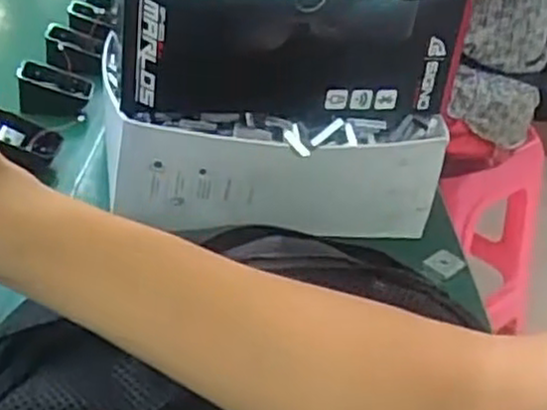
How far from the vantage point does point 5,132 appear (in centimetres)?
59.0

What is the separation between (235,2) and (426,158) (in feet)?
0.60

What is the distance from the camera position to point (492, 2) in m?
1.08

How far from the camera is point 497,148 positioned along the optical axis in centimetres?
122.5

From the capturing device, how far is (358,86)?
1.713 feet

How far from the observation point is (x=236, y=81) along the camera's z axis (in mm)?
498

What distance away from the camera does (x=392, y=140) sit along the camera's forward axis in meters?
0.55

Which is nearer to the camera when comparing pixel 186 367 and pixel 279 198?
pixel 186 367

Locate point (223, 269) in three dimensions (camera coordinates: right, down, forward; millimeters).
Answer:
(-23, 28, 334)

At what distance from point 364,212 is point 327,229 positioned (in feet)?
0.10

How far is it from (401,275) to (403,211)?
168mm

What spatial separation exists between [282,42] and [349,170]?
0.10 metres

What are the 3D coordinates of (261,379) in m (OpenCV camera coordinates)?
(-0.006, 0.073, 0.326)

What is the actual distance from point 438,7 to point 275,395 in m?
0.29

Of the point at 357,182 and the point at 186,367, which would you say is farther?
the point at 357,182

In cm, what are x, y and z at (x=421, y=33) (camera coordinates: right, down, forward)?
(10.0, -11.8, 50.9)

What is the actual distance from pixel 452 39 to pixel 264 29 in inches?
5.28

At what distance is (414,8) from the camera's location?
1.611 feet

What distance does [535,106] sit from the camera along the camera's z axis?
3.977 feet

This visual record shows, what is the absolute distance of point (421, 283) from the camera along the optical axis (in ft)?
1.38
